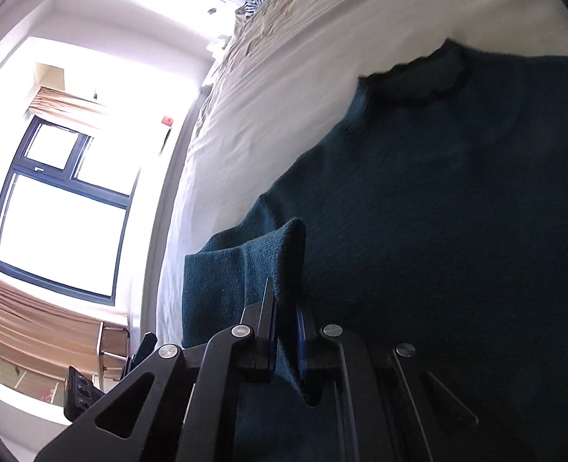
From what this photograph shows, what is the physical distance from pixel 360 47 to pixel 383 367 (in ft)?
0.865

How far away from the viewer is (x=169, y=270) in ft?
1.554

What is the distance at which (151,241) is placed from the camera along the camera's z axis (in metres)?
1.220

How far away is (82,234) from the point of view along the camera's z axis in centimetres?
178.3

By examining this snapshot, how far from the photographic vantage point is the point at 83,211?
71.04 inches

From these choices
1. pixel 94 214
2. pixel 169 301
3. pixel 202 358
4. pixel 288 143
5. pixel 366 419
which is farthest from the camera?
pixel 94 214

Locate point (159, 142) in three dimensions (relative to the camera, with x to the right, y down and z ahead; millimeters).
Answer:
(-1341, -940, 2182)

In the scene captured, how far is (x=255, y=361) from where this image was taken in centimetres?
6.9

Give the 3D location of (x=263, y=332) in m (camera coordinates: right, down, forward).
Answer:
(-0.007, 0.037, 0.080)

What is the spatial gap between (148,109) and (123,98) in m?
0.310

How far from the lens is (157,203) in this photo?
1280mm

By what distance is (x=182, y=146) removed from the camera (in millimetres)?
1395

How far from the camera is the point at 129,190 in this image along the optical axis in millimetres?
2140

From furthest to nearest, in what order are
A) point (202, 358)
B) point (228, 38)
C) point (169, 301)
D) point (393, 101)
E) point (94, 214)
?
point (94, 214), point (228, 38), point (169, 301), point (393, 101), point (202, 358)

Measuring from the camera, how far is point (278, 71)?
30.7cm

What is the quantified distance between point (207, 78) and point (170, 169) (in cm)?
78.5

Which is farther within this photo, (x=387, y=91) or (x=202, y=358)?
(x=387, y=91)

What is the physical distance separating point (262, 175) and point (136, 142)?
2.589 m

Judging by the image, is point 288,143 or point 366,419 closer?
point 366,419

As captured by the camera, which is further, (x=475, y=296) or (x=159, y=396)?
(x=475, y=296)

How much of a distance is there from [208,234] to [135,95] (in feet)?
7.540

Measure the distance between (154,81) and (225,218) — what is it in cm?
209.3

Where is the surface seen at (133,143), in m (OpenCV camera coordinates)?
(-1.648, -0.935, 2.087)
